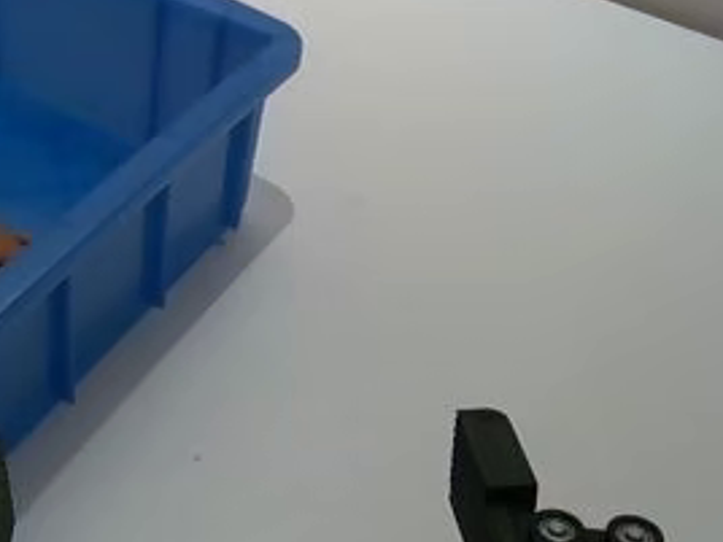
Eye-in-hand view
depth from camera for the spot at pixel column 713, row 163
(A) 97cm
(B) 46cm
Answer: B
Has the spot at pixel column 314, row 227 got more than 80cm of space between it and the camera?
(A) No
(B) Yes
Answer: A
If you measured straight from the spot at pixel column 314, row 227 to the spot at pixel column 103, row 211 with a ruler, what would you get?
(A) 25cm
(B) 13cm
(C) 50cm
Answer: B
